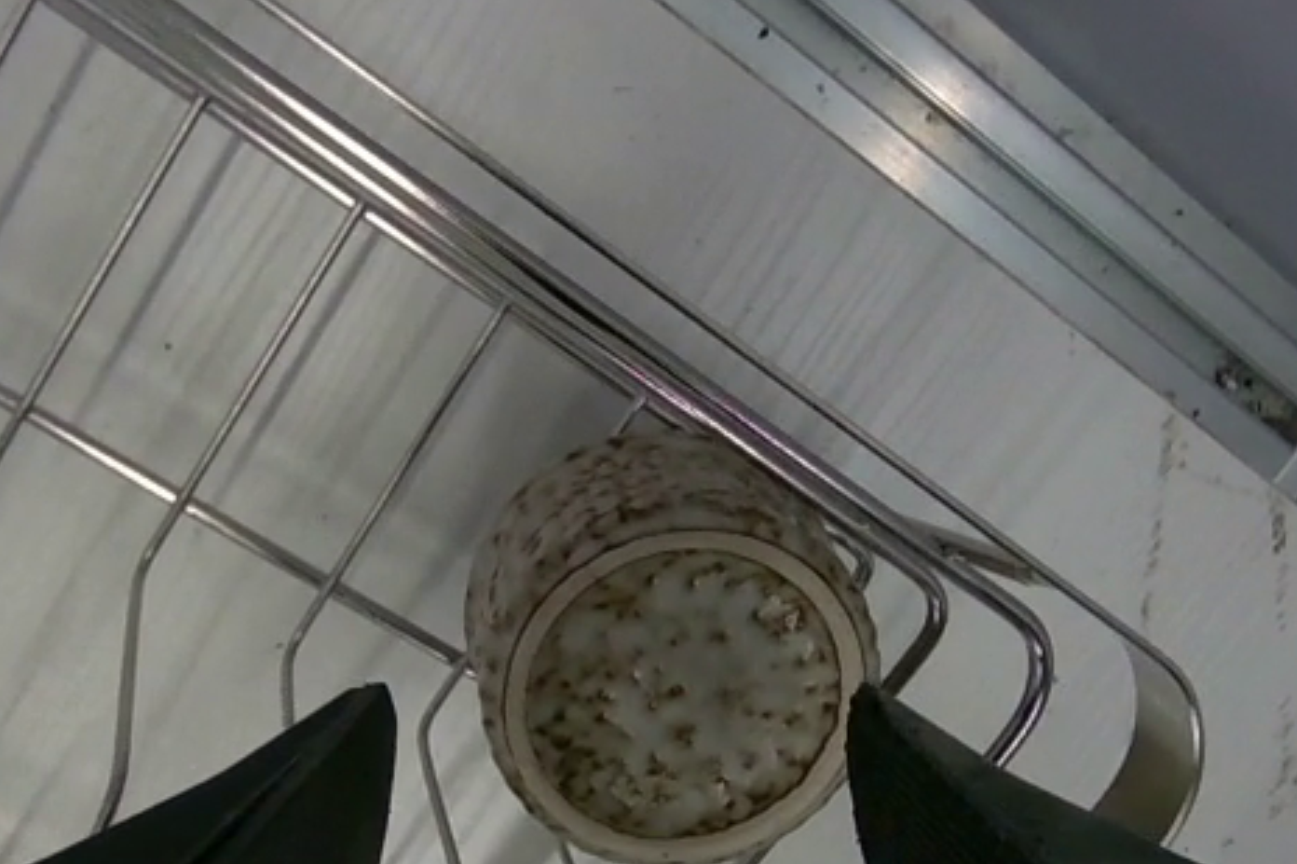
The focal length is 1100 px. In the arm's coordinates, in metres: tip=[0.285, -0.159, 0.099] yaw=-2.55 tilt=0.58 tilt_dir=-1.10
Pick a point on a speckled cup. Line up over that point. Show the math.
Speckled cup: at (666, 619)
Spot straight below the gripper: (601, 608)
Gap right in the picture ~ 0.010 m
Gap up in the picture ~ -0.003 m
Picture right, in the arm's axes = (cos(yaw), sin(yaw)) = (cos(-2.55), sin(-2.55)) = (-0.830, -0.558)
Picture up, in the arm's axes = (-sin(yaw), cos(yaw)) = (0.558, -0.830)
Move = gap right * picture right + gap up * picture up = 0.010 * (-0.830, -0.558) + (-0.003) * (0.558, -0.830) = (-0.010, -0.003) m
Goal = tip + move = (0.285, -0.159) + (-0.010, -0.003) = (0.275, -0.162) m
Length of the move = sqrt((-0.010)**2 + (-0.003)**2) = 0.010 m
Lined up before the move (within 0.02 m)? 0.010 < 0.02, so yes
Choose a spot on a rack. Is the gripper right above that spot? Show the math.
Rack: at (230, 144)
Spot straight below the gripper: (601, 608)
Gap right in the picture ~ -0.067 m
Gap up in the picture ~ 0.071 m
Picture right, in the arm's axes = (cos(yaw), sin(yaw)) = (cos(-2.55), sin(-2.55)) = (-0.830, -0.558)
Picture up, in the arm's axes = (-sin(yaw), cos(yaw)) = (0.558, -0.830)
Move = gap right * picture right + gap up * picture up = -0.067 * (-0.830, -0.558) + 0.071 * (0.558, -0.830) = (0.095, -0.022) m
Goal = tip + move = (0.285, -0.159) + (0.095, -0.022) = (0.380, -0.181) m
Length of the move = sqrt(0.095**2 + (-0.022)**2) = 0.098 m
Lined up (within 0.02 m)? 0.098 >= 0.02, so no
